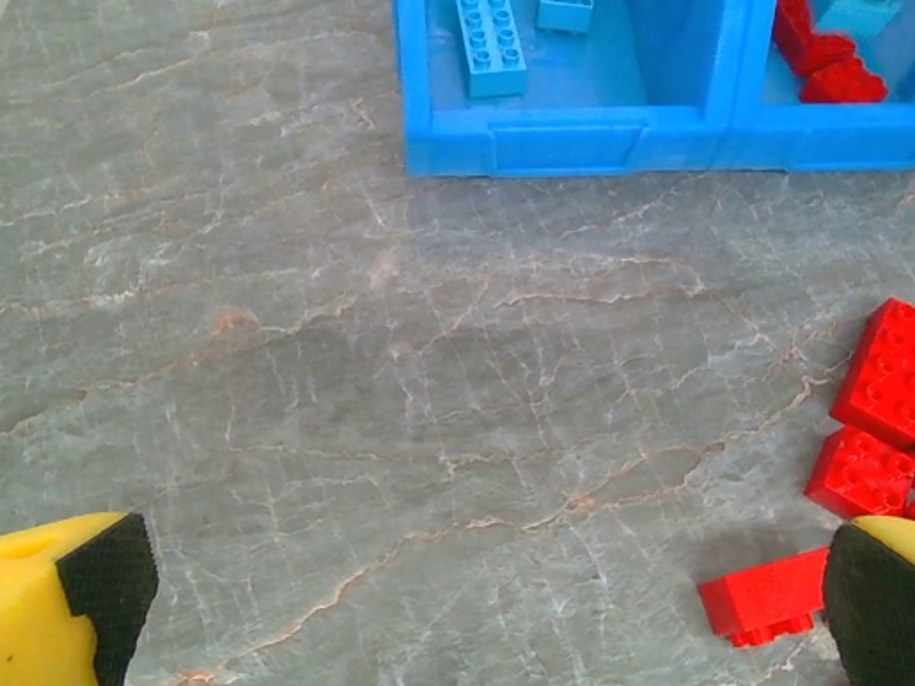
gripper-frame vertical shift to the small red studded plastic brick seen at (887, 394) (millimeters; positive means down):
100
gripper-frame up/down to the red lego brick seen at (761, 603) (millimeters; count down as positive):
138
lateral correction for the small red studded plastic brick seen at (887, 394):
right
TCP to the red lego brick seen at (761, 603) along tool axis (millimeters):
107
